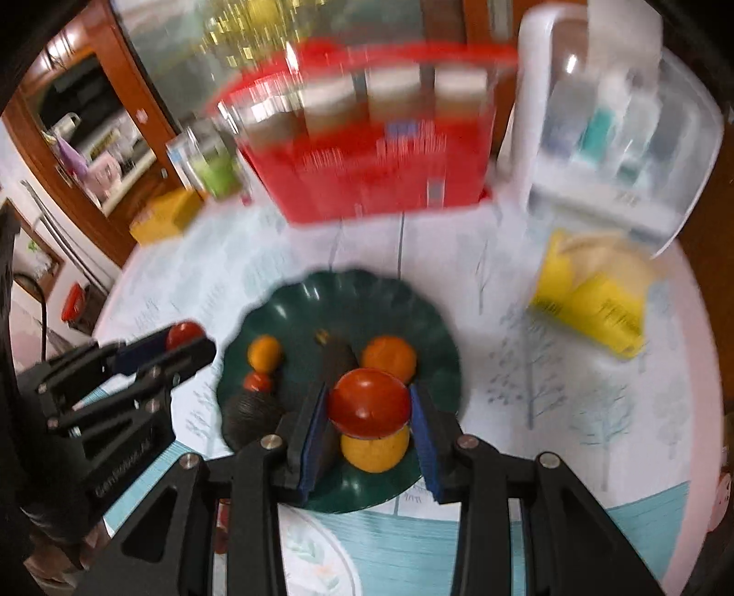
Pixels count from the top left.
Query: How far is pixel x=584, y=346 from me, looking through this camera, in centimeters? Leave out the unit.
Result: 22.8
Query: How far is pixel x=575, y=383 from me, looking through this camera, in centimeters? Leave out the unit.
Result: 21.5
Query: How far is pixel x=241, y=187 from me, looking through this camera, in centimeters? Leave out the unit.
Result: 46.2
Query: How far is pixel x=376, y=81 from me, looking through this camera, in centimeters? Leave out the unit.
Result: 19.7
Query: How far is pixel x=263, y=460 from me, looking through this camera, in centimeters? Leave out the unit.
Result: 6.8
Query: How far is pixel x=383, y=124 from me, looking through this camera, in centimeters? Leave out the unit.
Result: 22.6
